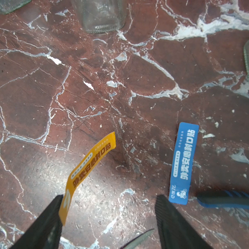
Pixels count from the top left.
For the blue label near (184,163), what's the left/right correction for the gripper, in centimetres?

8.0 centimetres to the right

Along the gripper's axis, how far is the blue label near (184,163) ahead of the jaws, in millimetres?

55 millimetres

